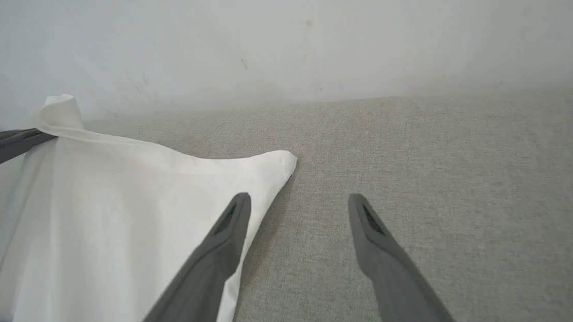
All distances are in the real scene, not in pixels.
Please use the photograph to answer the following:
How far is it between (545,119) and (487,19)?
0.565 feet

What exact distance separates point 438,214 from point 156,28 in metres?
0.477

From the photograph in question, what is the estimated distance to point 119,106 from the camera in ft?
2.048

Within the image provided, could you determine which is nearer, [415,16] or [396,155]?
[396,155]

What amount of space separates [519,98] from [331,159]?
0.206m

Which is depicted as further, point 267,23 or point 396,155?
point 267,23

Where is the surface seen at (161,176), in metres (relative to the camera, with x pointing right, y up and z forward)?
(-0.141, -0.018, 0.296)

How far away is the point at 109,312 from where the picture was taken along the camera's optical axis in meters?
0.200

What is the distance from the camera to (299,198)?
229mm

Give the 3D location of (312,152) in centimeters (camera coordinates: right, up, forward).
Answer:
(2.8, 0.9, 26.4)

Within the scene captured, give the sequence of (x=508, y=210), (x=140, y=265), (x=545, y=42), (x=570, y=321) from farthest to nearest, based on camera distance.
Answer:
(x=545, y=42), (x=140, y=265), (x=508, y=210), (x=570, y=321)

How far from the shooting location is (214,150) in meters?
0.311

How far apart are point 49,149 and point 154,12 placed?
258 mm

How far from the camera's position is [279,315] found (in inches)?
6.76

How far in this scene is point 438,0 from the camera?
1.004 ft

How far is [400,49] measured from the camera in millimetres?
369

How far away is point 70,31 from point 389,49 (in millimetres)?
547

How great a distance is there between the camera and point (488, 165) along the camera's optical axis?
0.202m

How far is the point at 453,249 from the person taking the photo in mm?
168

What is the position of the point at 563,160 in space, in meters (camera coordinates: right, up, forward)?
(0.230, 0.001, 0.189)

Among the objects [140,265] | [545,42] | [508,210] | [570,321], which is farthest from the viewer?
[545,42]

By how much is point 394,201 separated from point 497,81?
33.8cm
